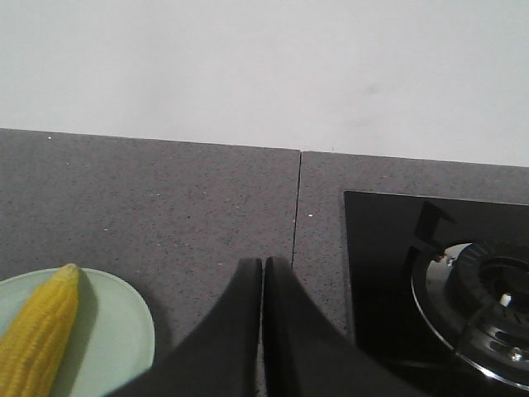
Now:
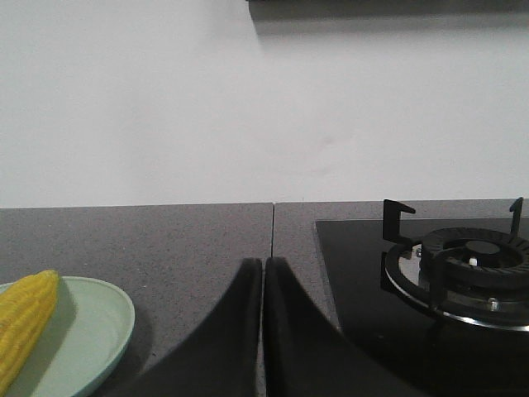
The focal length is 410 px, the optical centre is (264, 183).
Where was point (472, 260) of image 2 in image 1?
[505, 298]
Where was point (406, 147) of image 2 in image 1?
[459, 106]
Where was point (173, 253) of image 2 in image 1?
[193, 223]
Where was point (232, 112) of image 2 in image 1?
[264, 50]
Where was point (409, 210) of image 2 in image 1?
[449, 218]
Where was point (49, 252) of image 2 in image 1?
[68, 206]
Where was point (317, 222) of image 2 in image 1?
[346, 193]
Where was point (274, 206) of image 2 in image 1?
[300, 156]
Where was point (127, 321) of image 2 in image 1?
[147, 343]
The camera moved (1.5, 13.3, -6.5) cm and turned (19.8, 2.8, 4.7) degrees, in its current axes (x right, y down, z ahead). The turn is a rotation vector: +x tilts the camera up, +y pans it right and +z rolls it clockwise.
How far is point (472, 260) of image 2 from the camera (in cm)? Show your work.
Same point in image 1: (505, 298)
Lens distortion: small
Without the rotation = (505, 298) rotated by (-19.8, -2.8, -4.7) degrees = (532, 444)
Parallax in y = 444 - 260 = 184 px
Pixels from centre = 444 - 183 = 261 px
Depth = (focal length * move down - pixels from centre * move ahead) / parallax = (410 * 13.3 - 261 * (-6.5)) / 184 = (5453 - (-1696.5)) / 184 = 7149.5 / 184 = 38.9 cm
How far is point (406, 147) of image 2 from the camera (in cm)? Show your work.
Same point in image 1: (459, 106)
Lens distortion: small
Without the rotation = (459, 106) rotated by (-19.8, -2.8, -4.7) degrees = (432, 235)
Parallax in y = 235 - 147 = 88 px
Pixels from centre = 235 - 183 = 52 px
Depth = (focal length * move down - pixels from centre * move ahead) / parallax = (410 * 13.3 - 52 * (-6.5)) / 88 = (5453 - (-338)) / 88 = 5791 / 88 = 65.8 cm
